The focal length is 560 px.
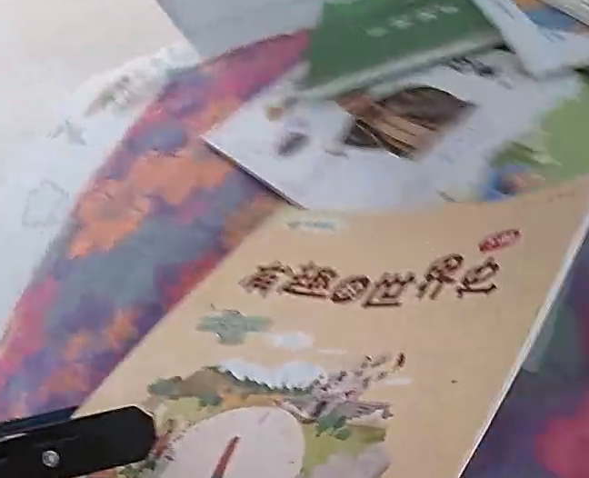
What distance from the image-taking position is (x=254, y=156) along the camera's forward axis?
1.267ft

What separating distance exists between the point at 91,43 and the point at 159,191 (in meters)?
1.691

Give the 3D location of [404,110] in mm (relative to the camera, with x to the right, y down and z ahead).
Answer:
(64, -81, 334)

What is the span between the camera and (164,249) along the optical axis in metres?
0.383

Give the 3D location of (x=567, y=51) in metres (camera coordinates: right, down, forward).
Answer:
(0.147, -0.116, 0.280)

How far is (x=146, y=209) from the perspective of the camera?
43.5cm

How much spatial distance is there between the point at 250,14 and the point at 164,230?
1.322 feet

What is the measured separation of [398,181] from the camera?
0.293 metres

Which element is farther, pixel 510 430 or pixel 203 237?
pixel 203 237

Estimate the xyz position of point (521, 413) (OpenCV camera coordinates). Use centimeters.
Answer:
(8.4, 6.1, 18.7)

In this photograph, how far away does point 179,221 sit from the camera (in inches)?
15.67

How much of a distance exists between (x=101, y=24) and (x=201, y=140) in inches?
67.69

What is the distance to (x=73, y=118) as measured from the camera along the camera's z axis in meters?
0.812

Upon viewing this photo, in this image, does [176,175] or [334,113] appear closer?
[334,113]

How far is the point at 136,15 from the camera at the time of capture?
2006 mm

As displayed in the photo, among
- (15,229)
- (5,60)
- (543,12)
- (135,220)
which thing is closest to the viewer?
(543,12)

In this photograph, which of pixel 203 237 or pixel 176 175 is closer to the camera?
pixel 203 237

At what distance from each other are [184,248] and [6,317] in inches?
9.62

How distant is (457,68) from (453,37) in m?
0.038

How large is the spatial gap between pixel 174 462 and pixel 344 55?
341 mm

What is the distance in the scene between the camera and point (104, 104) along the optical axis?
30.14 inches

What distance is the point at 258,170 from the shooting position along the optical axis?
370 millimetres

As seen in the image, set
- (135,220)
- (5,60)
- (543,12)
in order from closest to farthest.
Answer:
(543,12)
(135,220)
(5,60)
